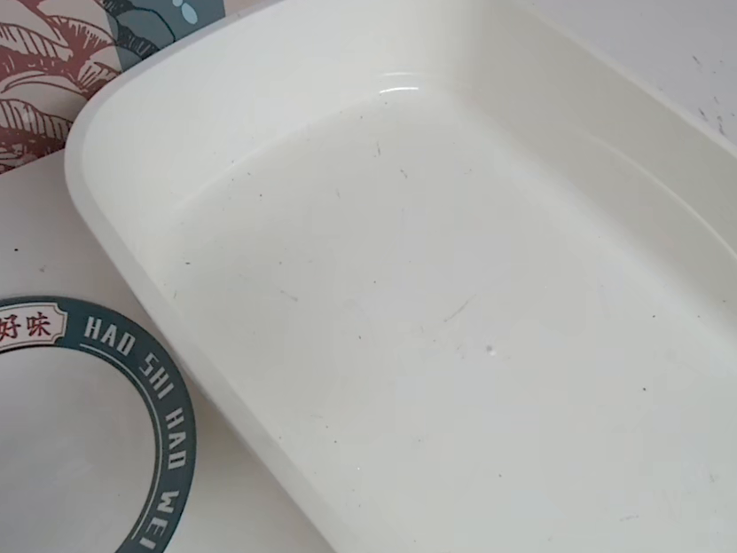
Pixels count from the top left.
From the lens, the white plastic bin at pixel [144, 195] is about 0.36 m away.
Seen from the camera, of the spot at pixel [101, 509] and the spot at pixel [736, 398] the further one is the spot at pixel [736, 398].
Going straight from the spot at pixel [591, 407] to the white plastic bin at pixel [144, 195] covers 0.30 m.
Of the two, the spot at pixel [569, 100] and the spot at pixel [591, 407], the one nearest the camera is the spot at pixel [591, 407].
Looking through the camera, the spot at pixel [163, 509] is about 0.29 m away.
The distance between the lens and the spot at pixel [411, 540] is 0.31 m.
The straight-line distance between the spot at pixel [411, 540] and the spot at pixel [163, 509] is 0.13 m.
